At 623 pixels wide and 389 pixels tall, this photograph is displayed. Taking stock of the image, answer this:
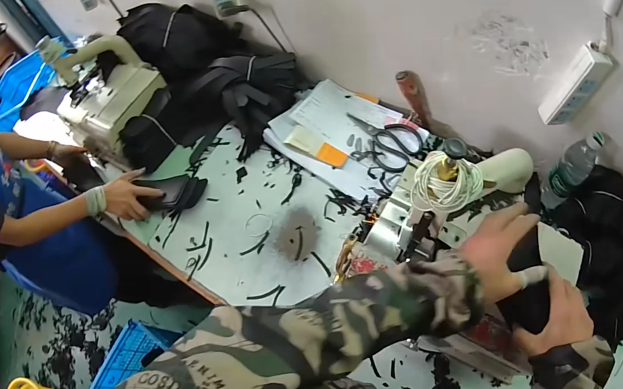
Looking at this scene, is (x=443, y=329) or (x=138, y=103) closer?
(x=443, y=329)

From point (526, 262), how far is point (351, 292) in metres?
0.215

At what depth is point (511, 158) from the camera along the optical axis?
41.1cm

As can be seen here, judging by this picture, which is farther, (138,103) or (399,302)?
(138,103)

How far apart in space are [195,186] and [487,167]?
57.5 cm

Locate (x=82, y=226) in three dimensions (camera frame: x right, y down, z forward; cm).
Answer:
(-65.0, 7.9, 82.6)

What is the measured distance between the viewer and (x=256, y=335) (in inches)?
11.03

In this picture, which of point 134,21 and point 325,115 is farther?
point 134,21

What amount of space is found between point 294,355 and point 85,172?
0.827m

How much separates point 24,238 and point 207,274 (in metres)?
0.493

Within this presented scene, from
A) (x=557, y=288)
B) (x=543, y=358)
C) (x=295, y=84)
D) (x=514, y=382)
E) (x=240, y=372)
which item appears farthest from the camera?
(x=295, y=84)

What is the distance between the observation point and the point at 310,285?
62.3cm

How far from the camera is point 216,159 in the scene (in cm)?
79.8

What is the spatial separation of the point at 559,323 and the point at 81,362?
6.421 ft

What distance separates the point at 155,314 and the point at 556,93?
1.686 meters

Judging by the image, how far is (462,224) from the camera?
488 mm

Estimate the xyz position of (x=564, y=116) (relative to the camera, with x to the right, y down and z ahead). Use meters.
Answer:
(0.425, -0.140, 0.459)

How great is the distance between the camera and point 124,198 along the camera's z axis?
0.706 m

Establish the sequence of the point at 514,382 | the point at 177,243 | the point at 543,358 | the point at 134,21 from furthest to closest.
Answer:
the point at 134,21
the point at 177,243
the point at 514,382
the point at 543,358

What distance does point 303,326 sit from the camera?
30.0 centimetres

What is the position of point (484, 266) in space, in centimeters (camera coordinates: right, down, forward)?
(18.5, 7.4, 33.0)

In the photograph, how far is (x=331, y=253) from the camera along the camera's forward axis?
0.650 metres

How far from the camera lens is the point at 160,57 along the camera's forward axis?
815mm
